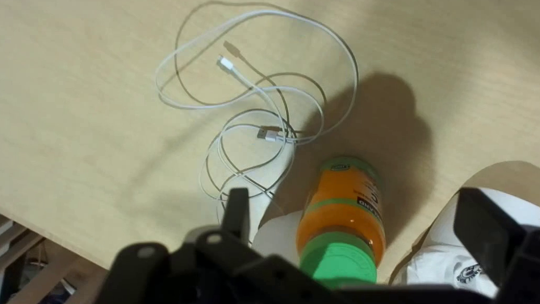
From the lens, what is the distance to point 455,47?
424mm

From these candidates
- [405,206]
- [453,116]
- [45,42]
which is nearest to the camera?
[453,116]

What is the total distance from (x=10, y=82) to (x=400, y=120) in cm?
55.0

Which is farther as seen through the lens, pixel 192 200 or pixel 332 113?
pixel 192 200

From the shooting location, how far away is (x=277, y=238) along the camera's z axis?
0.53m

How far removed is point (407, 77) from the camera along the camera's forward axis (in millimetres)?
446

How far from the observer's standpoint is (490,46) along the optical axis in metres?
0.41

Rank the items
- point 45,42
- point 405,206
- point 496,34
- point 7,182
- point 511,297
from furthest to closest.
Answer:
point 7,182
point 45,42
point 405,206
point 496,34
point 511,297

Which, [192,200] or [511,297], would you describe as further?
[192,200]

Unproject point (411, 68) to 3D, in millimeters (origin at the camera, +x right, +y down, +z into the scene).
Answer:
(163, -96, 442)

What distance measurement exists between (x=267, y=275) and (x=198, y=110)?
1.473ft

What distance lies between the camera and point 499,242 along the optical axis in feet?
0.41

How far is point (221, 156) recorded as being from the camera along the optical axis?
0.54m

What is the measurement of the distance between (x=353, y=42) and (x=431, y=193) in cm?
21.7

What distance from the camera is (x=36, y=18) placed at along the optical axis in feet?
1.73

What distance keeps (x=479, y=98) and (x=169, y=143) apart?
15.84 inches

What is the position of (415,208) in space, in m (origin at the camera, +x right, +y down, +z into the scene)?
(0.193, 0.075, 0.501)

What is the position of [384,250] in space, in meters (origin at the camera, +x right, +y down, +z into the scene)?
(0.112, 0.097, 0.368)

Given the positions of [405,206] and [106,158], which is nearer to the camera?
[405,206]

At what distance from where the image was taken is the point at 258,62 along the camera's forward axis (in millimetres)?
480

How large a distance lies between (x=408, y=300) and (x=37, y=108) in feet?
2.05

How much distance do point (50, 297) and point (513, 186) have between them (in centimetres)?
94.0

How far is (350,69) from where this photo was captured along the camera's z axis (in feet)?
1.50
